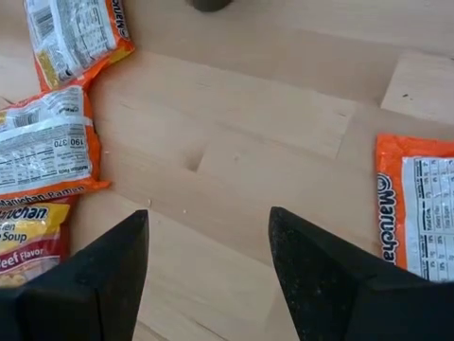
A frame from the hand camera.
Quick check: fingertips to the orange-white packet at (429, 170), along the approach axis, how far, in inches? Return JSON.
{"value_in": 3.9}
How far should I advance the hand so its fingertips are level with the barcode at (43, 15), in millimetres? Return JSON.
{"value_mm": 255}
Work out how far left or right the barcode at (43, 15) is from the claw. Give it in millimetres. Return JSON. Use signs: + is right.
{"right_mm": -154}
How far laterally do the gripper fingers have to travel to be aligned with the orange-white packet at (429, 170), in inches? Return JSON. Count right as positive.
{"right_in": 6.2}
